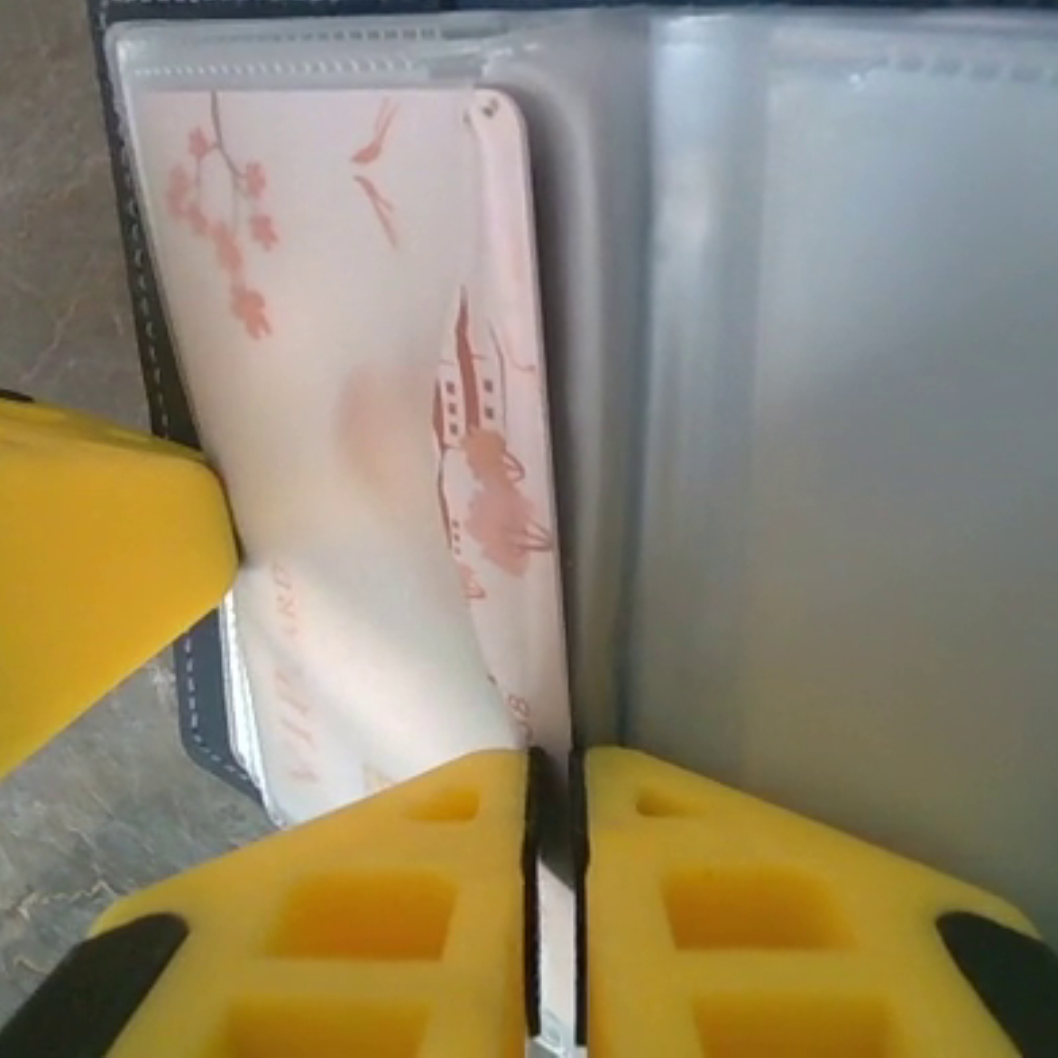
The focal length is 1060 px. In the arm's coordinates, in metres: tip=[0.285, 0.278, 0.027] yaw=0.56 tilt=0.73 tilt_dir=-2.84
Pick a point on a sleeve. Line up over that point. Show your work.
Sleeve: pixel (263, 55)
Going straight down, the gripper lands at: (618, 755)
Gap right in the picture ≈ -0.033 m
Gap up in the picture ≈ 0.063 m
Picture right, in the arm's axes = (cos(yaw), sin(yaw)) = (cos(0.56), sin(0.56)) = (0.847, 0.531)
Picture up, in the arm's axes = (-sin(yaw), cos(yaw)) = (-0.531, 0.847)
Move = gap right × picture right + gap up × picture up = -0.033 × (0.847, 0.531) + 0.063 × (-0.531, 0.847) = (-0.061, 0.036) m
Target = tip + move = (0.285, 0.278) + (-0.061, 0.036) = (0.224, 0.314) m
Length of the move = √((-0.061)² + 0.036²) = 0.071 m
Lined up before moving (within 0.02 m)? 0.071 ≥ 0.02, so no
